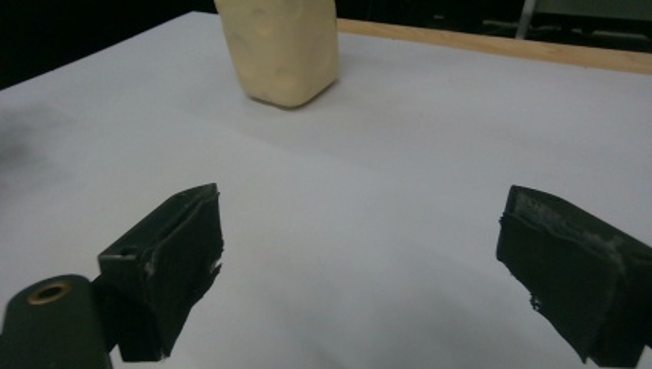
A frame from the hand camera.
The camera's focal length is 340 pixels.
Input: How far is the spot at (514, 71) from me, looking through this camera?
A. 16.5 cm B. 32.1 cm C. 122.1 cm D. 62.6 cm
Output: B
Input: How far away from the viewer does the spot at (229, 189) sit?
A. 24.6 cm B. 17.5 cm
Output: A
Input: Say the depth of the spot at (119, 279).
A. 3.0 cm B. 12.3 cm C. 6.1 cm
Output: C
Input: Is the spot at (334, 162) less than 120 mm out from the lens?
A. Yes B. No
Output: B
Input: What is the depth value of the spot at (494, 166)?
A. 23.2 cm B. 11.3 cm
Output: A
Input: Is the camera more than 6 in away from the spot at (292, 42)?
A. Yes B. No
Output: A
